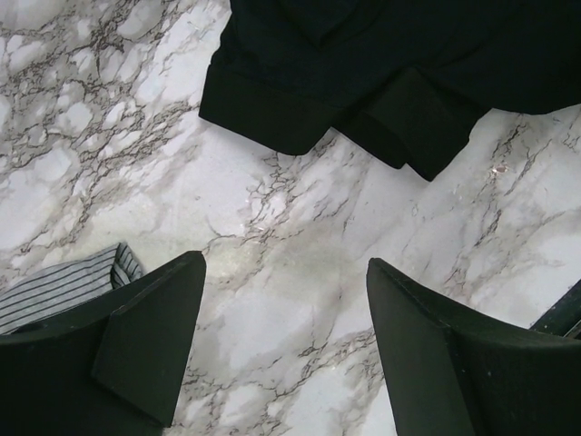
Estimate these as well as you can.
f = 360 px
Operator: Is there more horizontal room between the black fabric garment at [402, 74] and the right edge of the photo than between it and the left edge?
Robot: No.
Operator: Sorting the image centre and the black fabric garment at [402, 74] by x ascending, which comes first, the centre or the object?
Robot: The centre.
